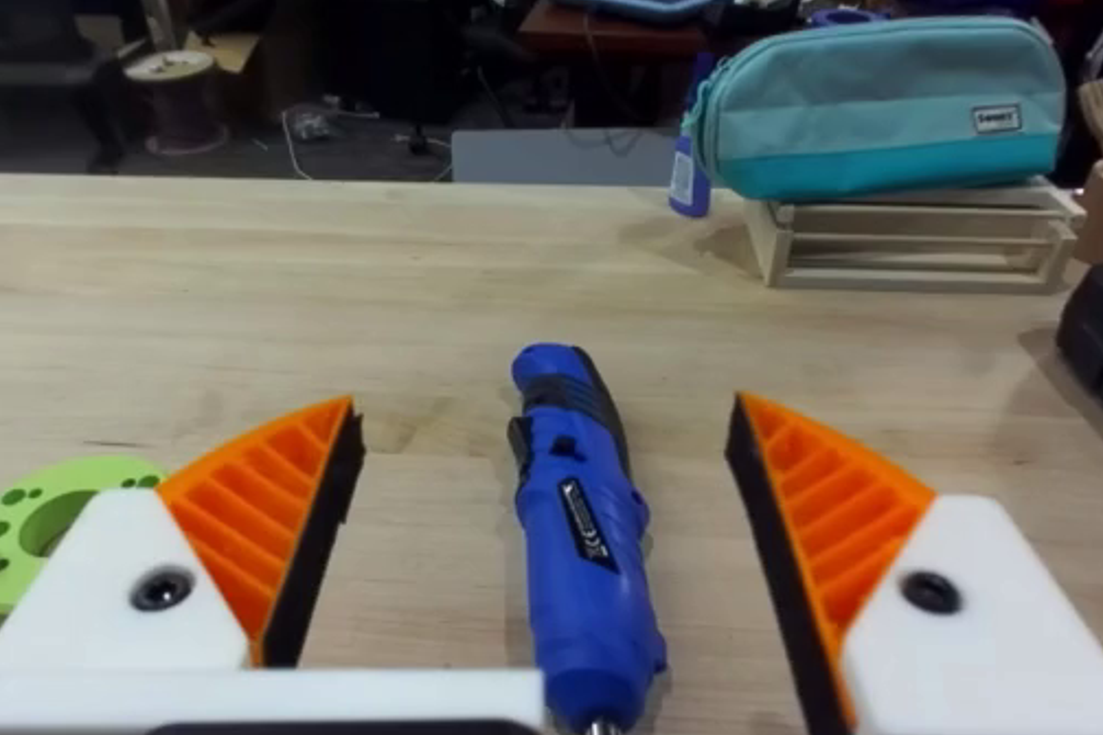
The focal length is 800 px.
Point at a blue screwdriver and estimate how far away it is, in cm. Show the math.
Location: (582, 512)
Edges: (526, 562), (639, 547)
Size in the image = √((639 - 526)² + (562 - 547)²) = 114 px
True size ≈ 4.5 cm
Depth = focal length × true size / size in the image = 800 × 4.5 / 114 = 31.6 cm
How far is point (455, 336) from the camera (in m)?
0.490
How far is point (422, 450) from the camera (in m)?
0.411
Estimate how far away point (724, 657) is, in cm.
31.8
